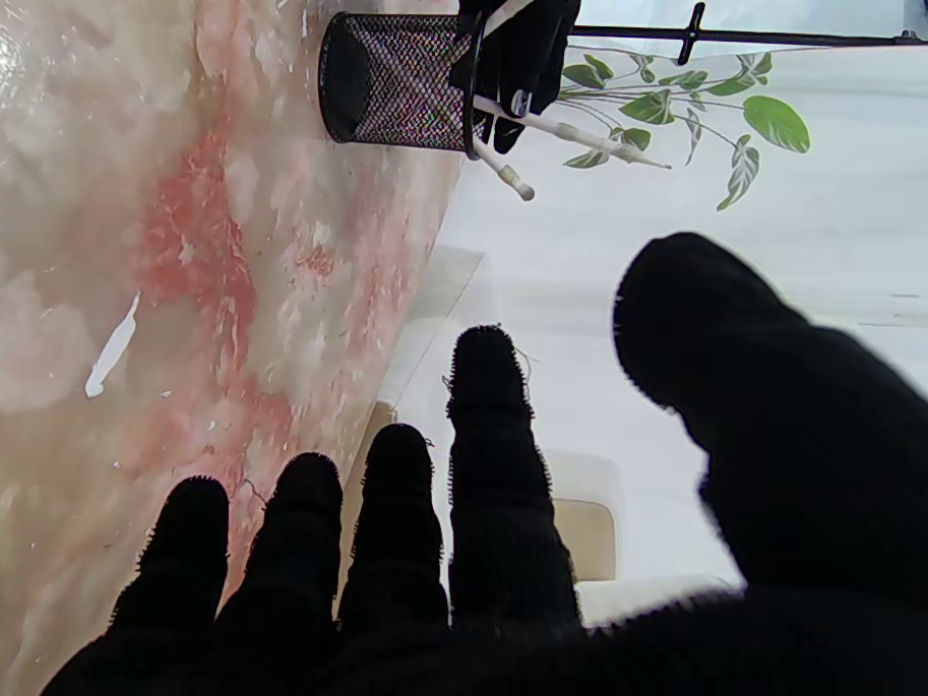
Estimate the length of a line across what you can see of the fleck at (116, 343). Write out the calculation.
Physical span ≈ 4.3 cm
Edge pixels: (87, 397), (139, 303)
Apparent span = sqrt((139 - 87)^2 + (397 - 303)^2) = 107 px
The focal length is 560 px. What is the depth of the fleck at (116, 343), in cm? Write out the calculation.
Distance = focal length * physical span / apparent span = 560 * 4.3 / 107 = 22.5 cm
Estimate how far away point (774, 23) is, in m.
1.45
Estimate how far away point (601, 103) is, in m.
0.89
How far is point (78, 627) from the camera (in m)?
0.24
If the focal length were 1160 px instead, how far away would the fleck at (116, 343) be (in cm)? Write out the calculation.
Distance = focal length * physical span / apparent span = 1160 * 4.3 / 107 = 46.6 cm
